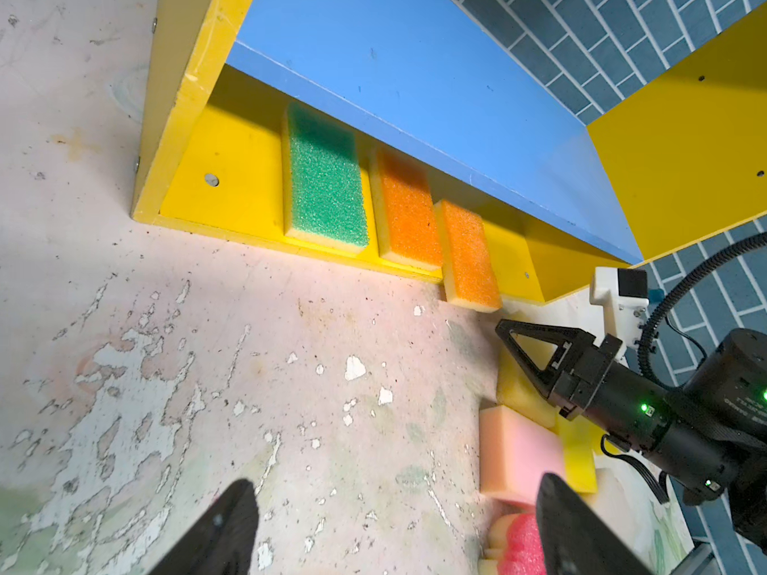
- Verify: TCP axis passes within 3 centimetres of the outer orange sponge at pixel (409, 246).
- No
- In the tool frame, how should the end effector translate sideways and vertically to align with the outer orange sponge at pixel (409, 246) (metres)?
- It's 0.02 metres right and 0.05 metres down in the gripper's frame.
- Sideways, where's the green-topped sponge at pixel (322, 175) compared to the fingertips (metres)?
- That's 0.06 metres left.
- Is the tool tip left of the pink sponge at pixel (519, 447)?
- Yes
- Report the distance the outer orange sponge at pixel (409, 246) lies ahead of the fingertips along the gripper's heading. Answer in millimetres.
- Close to 269 millimetres.
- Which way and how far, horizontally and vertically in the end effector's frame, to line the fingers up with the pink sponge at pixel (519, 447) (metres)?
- To center the pink sponge at pixel (519, 447) on the tool axis, the gripper moves 0.12 metres right and 0.21 metres down.
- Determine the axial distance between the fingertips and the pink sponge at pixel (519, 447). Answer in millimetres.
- Approx. 189 millimetres.
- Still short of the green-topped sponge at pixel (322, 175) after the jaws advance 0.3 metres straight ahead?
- No
